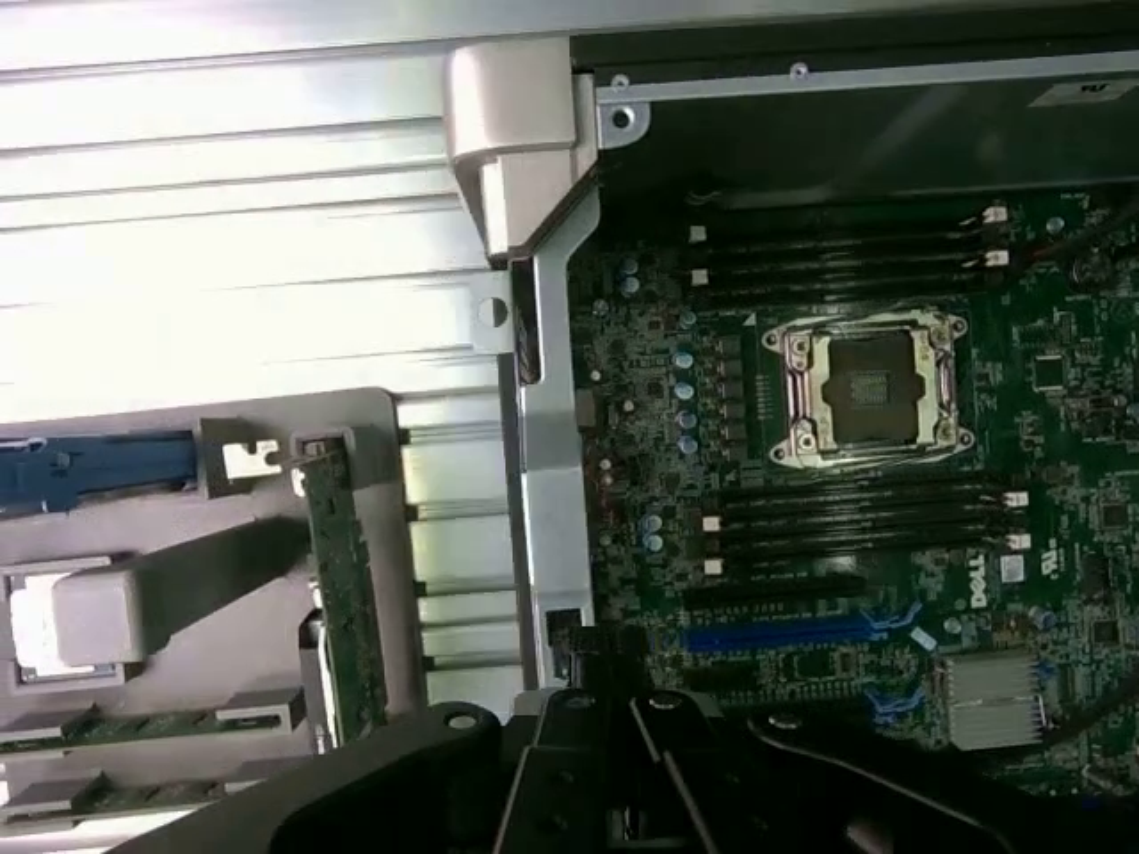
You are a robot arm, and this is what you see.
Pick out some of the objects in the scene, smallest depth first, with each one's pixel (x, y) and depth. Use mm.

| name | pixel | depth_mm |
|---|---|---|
| blue plastic part | [41, 474] | 222 |
| green RAM module | [353, 652] | 305 |
| green RAM module | [43, 805] | 334 |
| green RAM module | [72, 730] | 341 |
| silver CPU processor | [878, 388] | 344 |
| green computer motherboard | [876, 465] | 346 |
| blue plastic part | [860, 627] | 346 |
| blue plastic part | [885, 708] | 349 |

